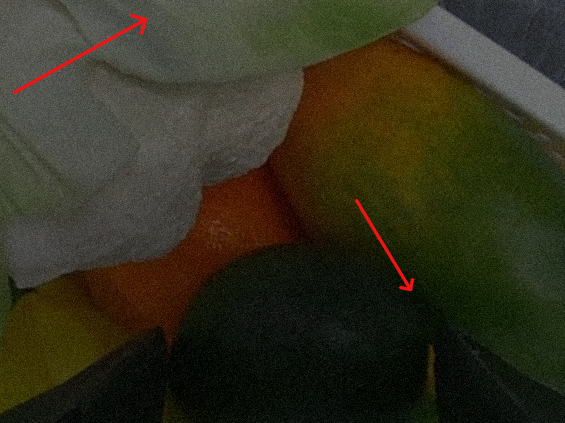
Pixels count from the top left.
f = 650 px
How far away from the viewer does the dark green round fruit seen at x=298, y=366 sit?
13.1 centimetres

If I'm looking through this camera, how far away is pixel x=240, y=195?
18.2 centimetres

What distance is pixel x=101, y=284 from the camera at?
19.3 centimetres

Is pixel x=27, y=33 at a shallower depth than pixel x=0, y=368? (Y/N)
Y

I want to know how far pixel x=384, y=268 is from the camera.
15.4 centimetres

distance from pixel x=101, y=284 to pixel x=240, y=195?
5.0 centimetres

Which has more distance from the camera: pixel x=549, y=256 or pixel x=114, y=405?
pixel x=549, y=256

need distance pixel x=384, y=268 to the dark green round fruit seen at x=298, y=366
3.6 centimetres

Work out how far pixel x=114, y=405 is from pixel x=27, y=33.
6.5 centimetres

